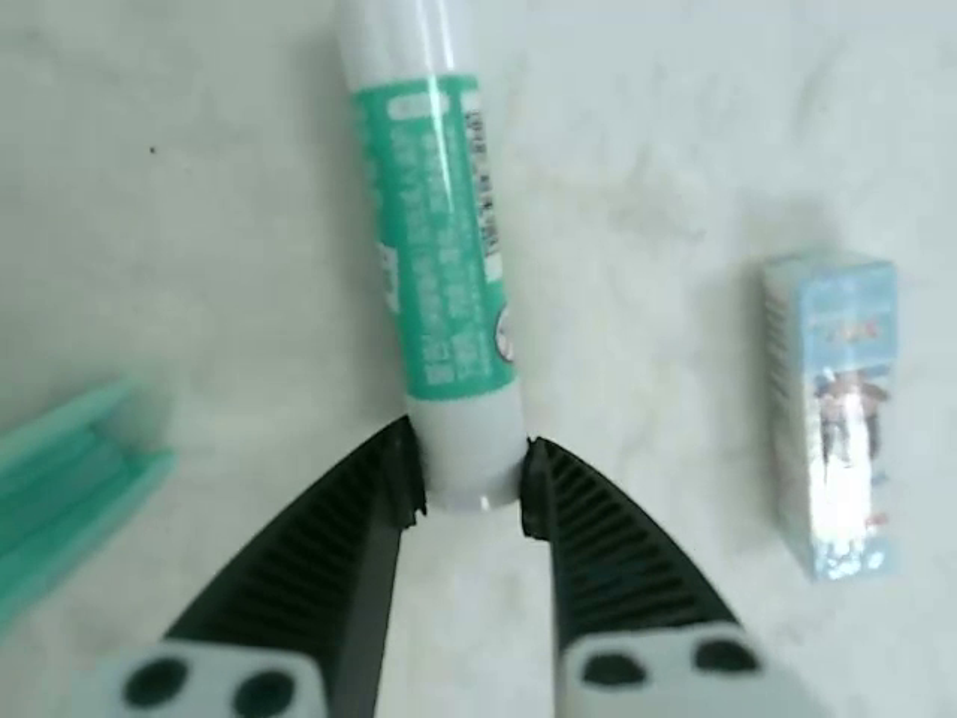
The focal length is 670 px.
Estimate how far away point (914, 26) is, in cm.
10.8
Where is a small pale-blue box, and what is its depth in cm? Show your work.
Location: (826, 412)
Endpoints: (829, 256), (829, 579)
Apparent span = 579 - 256 = 323 px
Physical span ≈ 5.9 cm
Distance = focal length * physical span / apparent span = 670 * 5.9 / 323 = 12.2 cm
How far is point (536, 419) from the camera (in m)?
0.128
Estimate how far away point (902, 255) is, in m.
0.119
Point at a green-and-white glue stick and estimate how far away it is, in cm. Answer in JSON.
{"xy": [441, 255], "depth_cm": 11.1}
